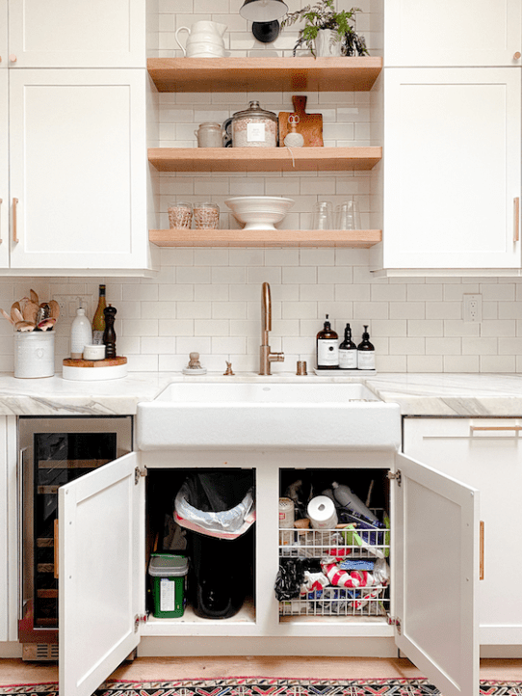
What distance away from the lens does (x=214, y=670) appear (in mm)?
1926

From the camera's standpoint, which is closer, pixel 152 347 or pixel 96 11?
pixel 96 11

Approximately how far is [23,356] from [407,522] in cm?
154

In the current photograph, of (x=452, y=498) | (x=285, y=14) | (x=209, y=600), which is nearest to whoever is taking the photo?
(x=452, y=498)

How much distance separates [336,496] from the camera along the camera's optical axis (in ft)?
6.75

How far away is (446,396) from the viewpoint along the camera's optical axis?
1887 millimetres

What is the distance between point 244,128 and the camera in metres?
2.23

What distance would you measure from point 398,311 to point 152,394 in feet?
3.79

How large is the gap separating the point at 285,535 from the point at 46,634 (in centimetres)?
84

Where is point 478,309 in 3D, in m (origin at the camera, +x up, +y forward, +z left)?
(0.17, 2.49, -0.94)

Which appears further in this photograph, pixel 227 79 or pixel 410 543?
pixel 227 79

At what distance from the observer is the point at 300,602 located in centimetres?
195

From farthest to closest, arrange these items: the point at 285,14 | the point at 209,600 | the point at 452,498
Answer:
1. the point at 285,14
2. the point at 209,600
3. the point at 452,498

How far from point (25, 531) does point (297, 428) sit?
0.95 meters

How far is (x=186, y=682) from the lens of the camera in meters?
1.87

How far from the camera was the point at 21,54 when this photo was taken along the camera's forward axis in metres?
2.07

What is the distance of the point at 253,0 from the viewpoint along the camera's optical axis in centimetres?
205

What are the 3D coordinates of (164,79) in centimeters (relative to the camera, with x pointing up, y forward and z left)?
(107, 225, 39)

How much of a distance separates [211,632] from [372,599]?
0.54 meters

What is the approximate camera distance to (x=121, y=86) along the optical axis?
6.86 ft

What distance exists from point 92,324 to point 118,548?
3.39ft

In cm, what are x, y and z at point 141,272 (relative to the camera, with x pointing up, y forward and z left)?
(29, 220, 46)

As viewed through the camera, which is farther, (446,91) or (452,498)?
(446,91)
